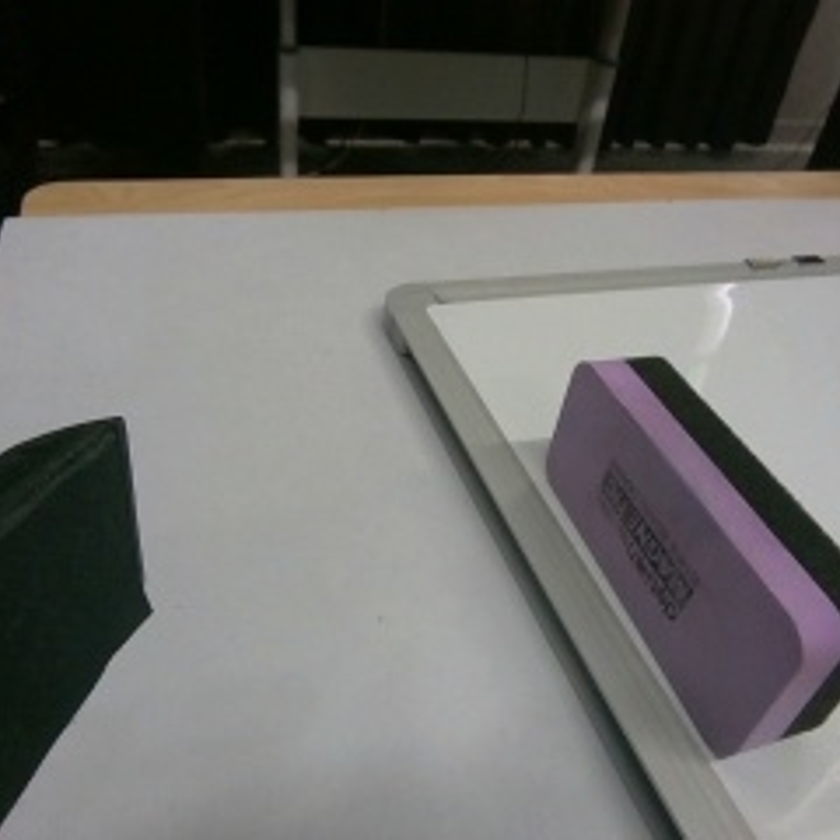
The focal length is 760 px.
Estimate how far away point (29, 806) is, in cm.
16.7
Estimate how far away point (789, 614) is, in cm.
16.2
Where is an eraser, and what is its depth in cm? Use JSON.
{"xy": [757, 610], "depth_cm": 17.0}
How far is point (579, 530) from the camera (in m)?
0.241
